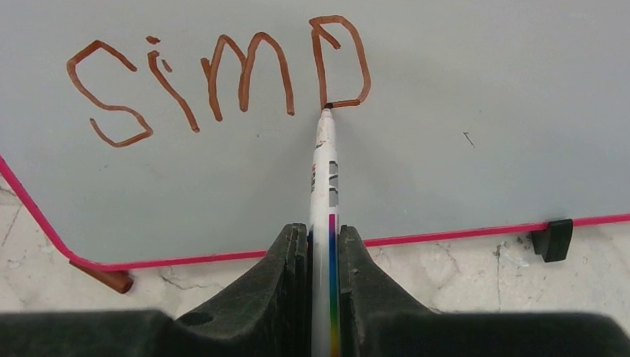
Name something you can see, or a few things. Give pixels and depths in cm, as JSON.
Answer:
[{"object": "marker", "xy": [324, 177], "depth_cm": 16.0}]

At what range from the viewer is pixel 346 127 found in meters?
0.211

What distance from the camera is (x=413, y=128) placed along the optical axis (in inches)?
8.25

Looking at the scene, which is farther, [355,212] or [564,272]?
[564,272]

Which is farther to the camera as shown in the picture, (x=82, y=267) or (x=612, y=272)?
(x=82, y=267)

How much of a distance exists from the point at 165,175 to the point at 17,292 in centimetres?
15.9

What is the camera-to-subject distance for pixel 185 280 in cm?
28.9

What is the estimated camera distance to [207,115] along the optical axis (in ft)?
0.685

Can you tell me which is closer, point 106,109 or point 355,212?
point 106,109

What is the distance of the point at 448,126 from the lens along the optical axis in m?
0.208

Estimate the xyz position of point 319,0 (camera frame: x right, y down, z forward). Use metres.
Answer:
(0.002, -0.072, 0.175)

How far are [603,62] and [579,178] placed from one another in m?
0.067

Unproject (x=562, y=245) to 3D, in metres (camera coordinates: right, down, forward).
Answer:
(0.146, 0.039, 0.245)

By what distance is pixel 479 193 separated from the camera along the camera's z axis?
0.763 ft

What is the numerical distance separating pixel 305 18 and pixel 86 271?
222 mm

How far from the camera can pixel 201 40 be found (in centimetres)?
18.7

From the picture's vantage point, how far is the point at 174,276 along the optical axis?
0.954 ft
